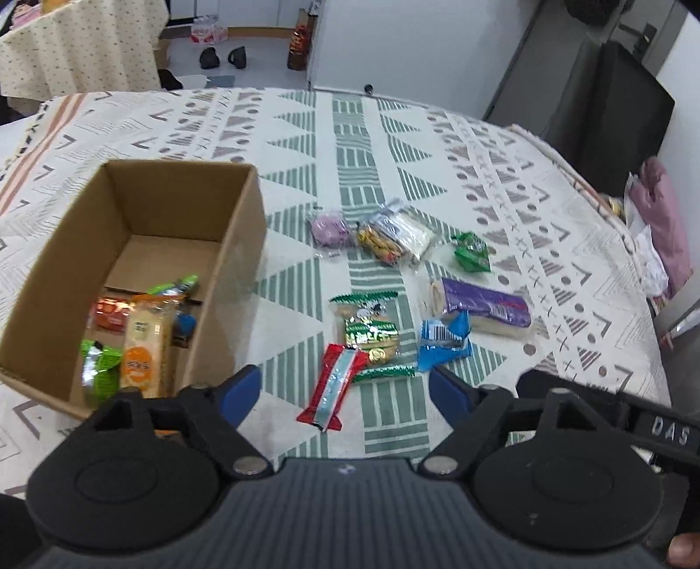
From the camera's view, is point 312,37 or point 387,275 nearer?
point 387,275

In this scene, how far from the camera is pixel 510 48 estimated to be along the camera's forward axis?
1068mm

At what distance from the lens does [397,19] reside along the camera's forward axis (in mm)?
1012

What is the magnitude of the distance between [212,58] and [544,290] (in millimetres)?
1981

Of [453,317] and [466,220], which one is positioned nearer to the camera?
[453,317]

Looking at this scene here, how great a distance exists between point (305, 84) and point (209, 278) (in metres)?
1.582

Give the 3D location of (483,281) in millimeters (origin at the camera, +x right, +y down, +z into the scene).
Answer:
(153, -11, 338)

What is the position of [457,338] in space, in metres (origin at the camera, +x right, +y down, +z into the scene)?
(0.092, 0.039, 0.255)

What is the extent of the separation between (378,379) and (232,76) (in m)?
1.772

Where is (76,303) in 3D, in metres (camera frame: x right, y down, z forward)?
(-0.220, 0.010, 0.199)

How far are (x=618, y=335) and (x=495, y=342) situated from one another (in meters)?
0.230

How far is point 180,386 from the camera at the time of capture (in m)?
0.211

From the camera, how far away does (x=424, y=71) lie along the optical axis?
48.86 inches

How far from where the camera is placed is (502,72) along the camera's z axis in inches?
46.90

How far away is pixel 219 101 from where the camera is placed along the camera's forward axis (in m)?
0.460

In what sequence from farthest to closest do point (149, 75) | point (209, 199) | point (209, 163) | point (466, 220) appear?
point (149, 75), point (466, 220), point (209, 199), point (209, 163)

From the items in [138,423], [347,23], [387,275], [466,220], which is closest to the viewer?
[138,423]

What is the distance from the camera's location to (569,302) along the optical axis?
347 millimetres

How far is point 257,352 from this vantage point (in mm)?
249

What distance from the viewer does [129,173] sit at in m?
0.219

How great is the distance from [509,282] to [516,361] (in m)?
0.103

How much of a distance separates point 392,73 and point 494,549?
162.4 centimetres

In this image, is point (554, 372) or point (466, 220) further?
point (466, 220)
